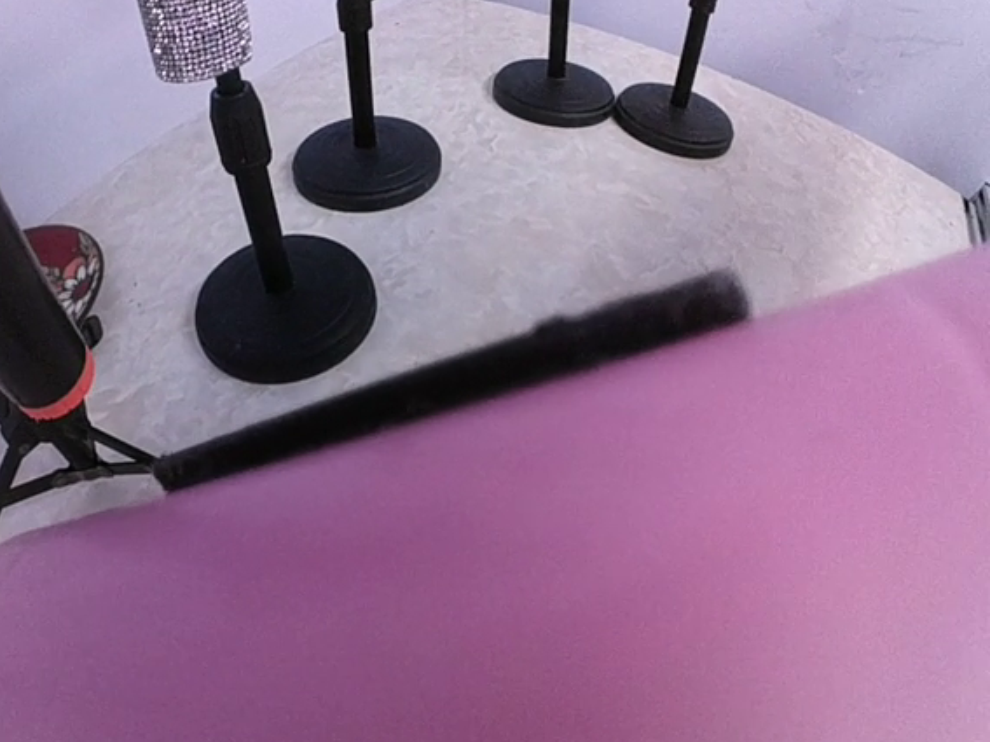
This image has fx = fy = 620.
The fingertips would draw level with the stand at column 367, row 161 after a forward move of 39.1cm.
With respect to the gripper tips, the lateral displacement of the stand at column 367, row 161 is 4.6cm to the left.
